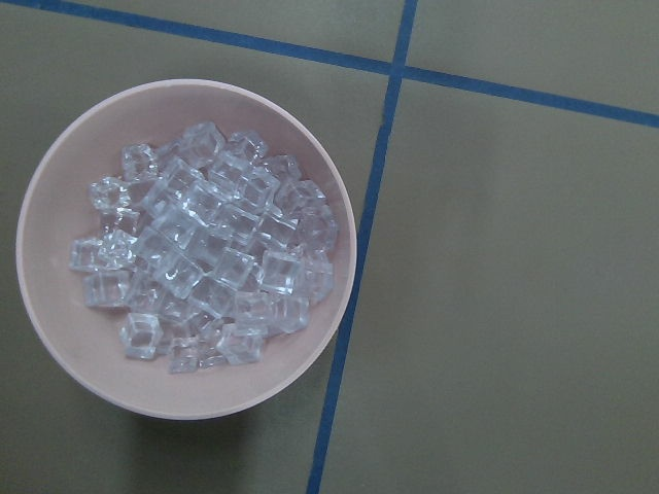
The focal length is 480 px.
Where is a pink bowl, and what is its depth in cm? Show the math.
Pixel: (151, 112)
Edge pixels: (186, 79), (186, 419)
Size in pixels = 419 - 79 = 340 px
Physical size ~ 20.0 cm
Depth = focal length * physical size / size in pixels = 480 * 20.0 / 340 = 28.2 cm
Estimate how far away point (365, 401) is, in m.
0.377
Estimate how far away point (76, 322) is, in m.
0.310
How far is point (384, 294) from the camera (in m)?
0.377
